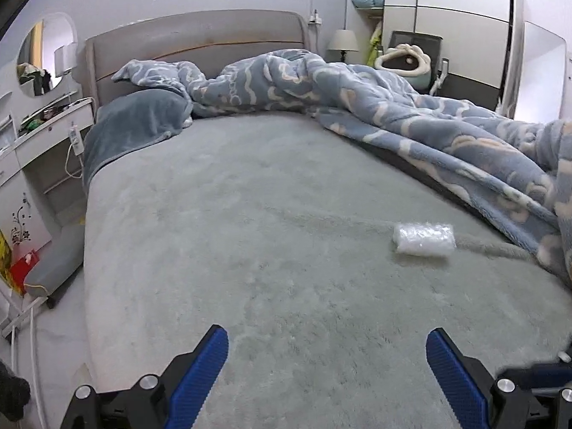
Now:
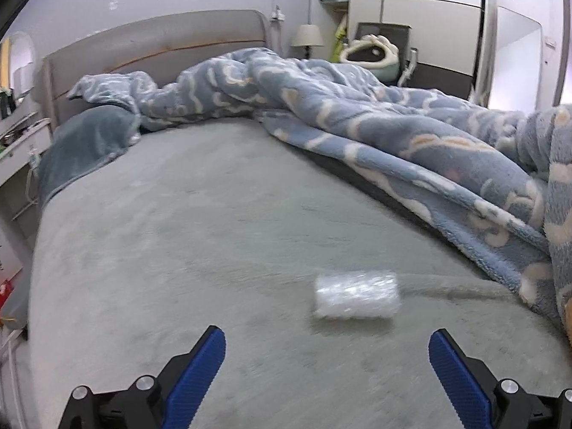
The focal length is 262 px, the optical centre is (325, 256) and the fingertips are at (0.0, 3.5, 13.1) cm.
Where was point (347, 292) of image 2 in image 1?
[419, 233]
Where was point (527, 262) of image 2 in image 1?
[542, 234]
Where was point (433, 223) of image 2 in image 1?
[471, 202]
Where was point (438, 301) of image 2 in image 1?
[478, 255]
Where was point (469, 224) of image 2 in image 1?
[498, 204]
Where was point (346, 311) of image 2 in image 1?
[420, 246]
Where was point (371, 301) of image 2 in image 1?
[437, 240]
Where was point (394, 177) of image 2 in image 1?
[441, 167]
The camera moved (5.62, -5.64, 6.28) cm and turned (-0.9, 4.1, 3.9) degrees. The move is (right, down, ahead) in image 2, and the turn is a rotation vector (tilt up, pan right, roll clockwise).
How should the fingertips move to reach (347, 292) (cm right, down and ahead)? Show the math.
Same point in image 1: (419, 233)
Lens distortion: small
With the camera's turn undone = (419, 233) rotated by (0.9, -4.1, -3.9) degrees = (397, 224)
Disparity in y = 224 - 292 = -68 px
Pixels from centre = 224 - 256 = -32 px
Depth = (focal length * move down - pixels from centre * move ahead) / disparity = (262 * (-5.64) - (-32) * 6.28) / (-68) = (-1477.68 - (-200.96)) / (-68) = -1276.72 / (-68) = 18.8 cm
Right of the camera = (x - centre x) * depth / focal length = (347 - 325) * 18.8 / 262 = 1.6 cm
Down from the camera = (y - centre y) * depth / focal length = (292 - 256) * 18.8 / 262 = 2.6 cm
Offset = (right, down, depth) - fingertips = (1.6, 2.6, 18.8) - (0.0, 3.5, 13.1) = (1.6, -0.9, 5.7) cm
Between the fingers? no
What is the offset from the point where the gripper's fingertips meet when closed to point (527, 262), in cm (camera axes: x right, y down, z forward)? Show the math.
Same point in image 1: (542, 234)
Lens distortion: too large to triangulate
Depth by eye: about 20.3 cm
Right of the camera: about 20.0 cm
Down from the camera: about 0.6 cm
Offset = (right, down, depth) - fingertips = (20.0, 0.6, 20.3) - (0.0, 3.5, 13.1) = (20.0, -2.9, 7.2) cm
Between the fingers? no
